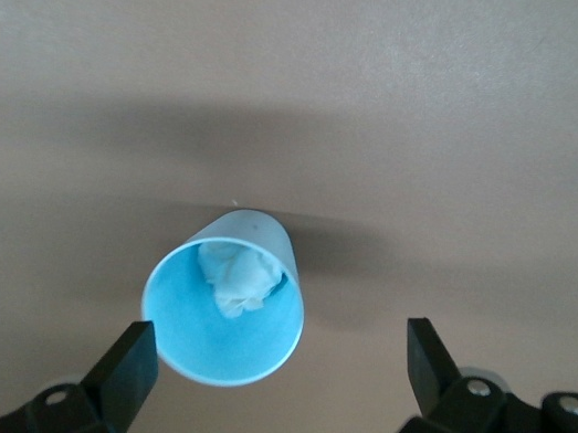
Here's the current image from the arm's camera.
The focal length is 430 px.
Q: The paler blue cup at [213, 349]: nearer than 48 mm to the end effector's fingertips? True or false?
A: false
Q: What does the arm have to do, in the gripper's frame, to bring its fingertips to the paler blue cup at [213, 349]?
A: left 41 mm, down 45 mm and forward 61 mm
